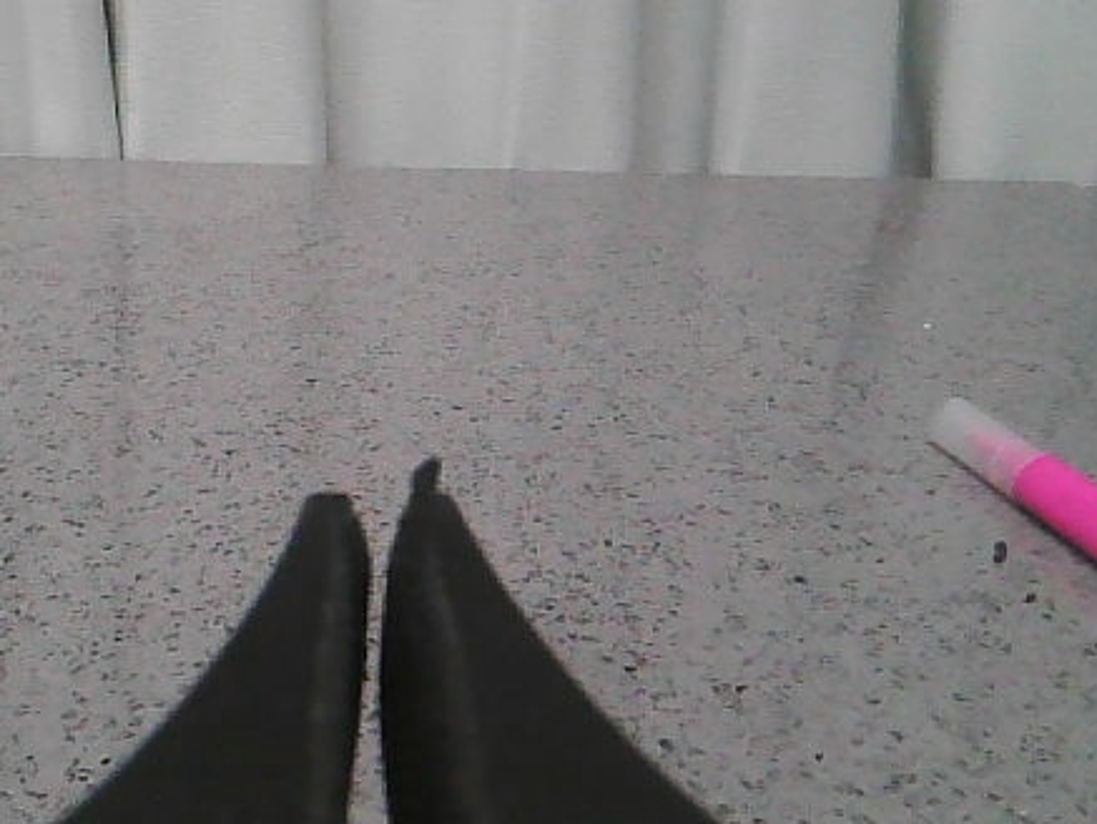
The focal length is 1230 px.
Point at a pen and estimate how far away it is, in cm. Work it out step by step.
Pixel: (1065, 511)
Edge pixels: (1053, 531), (1090, 478)
Size in the image = sqrt((1090 - 1053)^2 + (531 - 478)^2) = 65 px
Real size: about 1.7 cm
Distance = focal length * real size / size in the image = 1230 * 1.7 / 65 = 32.2 cm
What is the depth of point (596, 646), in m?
0.275
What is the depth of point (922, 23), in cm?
64.0
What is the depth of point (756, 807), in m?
0.233
